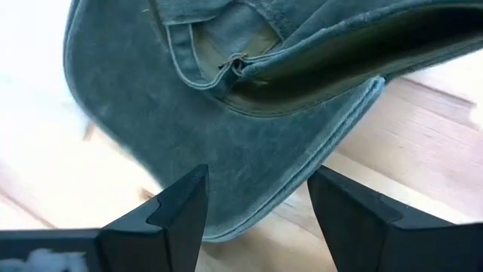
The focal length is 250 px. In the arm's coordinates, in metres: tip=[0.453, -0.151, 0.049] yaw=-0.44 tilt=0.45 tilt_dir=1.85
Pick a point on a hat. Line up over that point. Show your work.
Hat: at (229, 84)
Where the gripper would land: (266, 175)
Offset right in the picture ≈ -0.028 m
Offset up in the picture ≈ 0.048 m
Picture right, in the arm's axes = (cos(yaw), sin(yaw)) = (cos(-0.44), sin(-0.44)) = (0.905, -0.426)
Picture up, in the arm's axes = (-sin(yaw), cos(yaw)) = (0.426, 0.905)
Move = offset right × picture right + offset up × picture up = -0.028 × (0.905, -0.426) + 0.048 × (0.426, 0.905) = (-0.005, 0.055) m
New position = tip + move = (0.453, -0.151) + (-0.005, 0.055) = (0.448, -0.096) m
Distance to move = √((-0.005)² + 0.055²) = 0.055 m
Lined up to begin with (within 0.02 m)? 0.055 ≥ 0.02, so no
